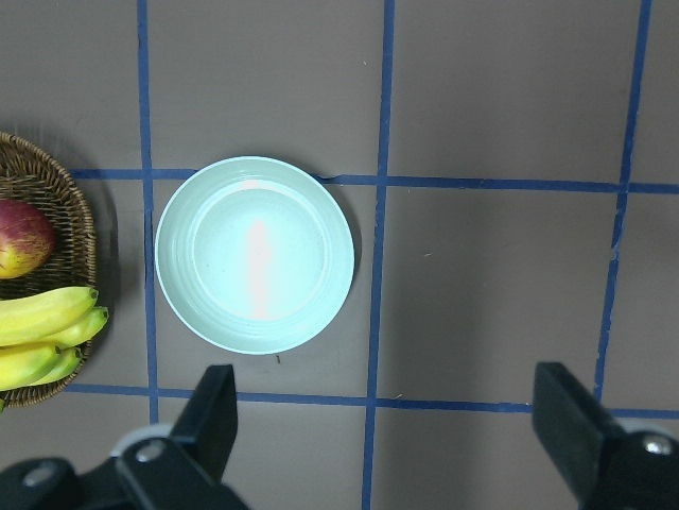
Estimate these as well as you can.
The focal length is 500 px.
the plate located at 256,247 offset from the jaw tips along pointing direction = 13.7 in.
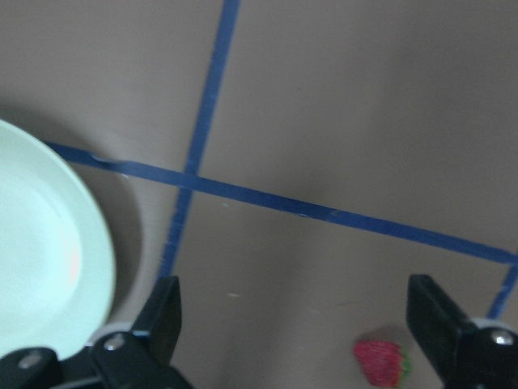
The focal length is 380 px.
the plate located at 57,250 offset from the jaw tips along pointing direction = 3.4 in.
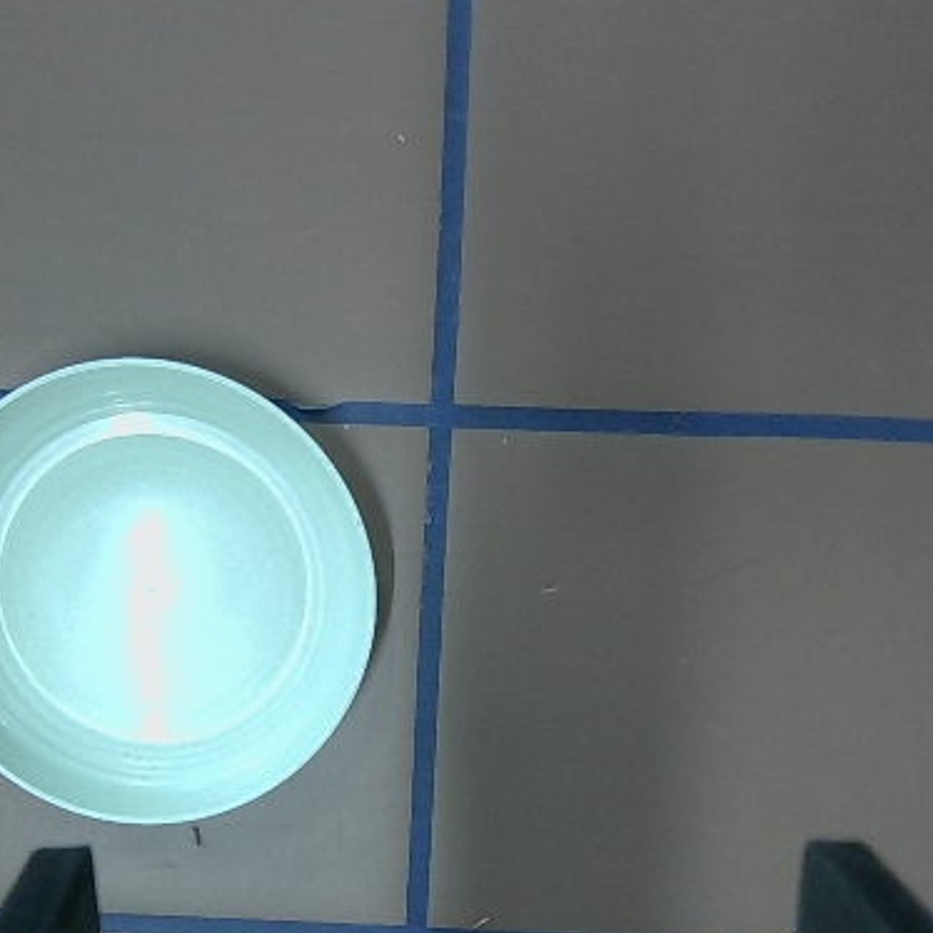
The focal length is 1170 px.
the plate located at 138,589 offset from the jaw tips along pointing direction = 13.7 in.
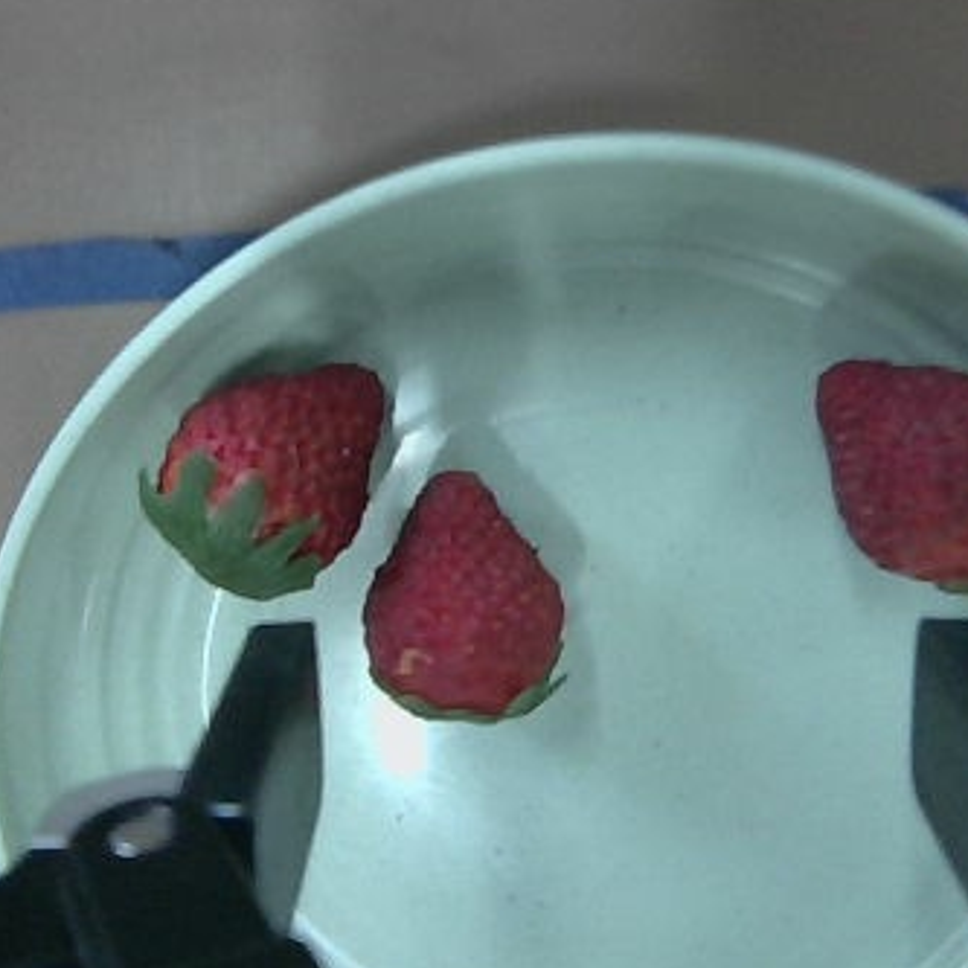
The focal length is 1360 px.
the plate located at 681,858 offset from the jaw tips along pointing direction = 2.5 in.
